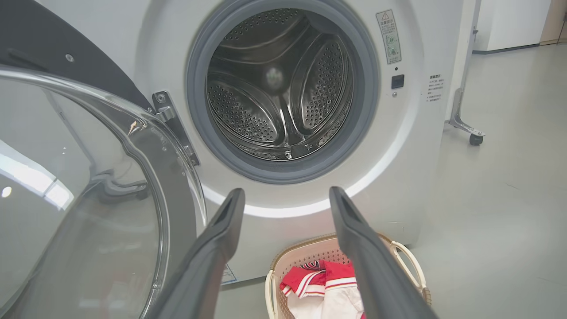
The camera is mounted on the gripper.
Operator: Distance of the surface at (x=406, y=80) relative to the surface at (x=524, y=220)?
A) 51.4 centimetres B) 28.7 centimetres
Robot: A)
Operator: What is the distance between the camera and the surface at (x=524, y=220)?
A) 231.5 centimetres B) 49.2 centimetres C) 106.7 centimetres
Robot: B)
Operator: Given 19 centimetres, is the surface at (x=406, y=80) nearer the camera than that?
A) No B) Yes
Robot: A)
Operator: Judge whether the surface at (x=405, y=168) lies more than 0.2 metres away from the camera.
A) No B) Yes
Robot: B)
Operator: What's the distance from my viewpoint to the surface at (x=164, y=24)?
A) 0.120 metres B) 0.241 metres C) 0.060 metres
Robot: B)
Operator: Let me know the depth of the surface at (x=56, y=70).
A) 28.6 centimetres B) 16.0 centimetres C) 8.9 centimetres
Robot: B)
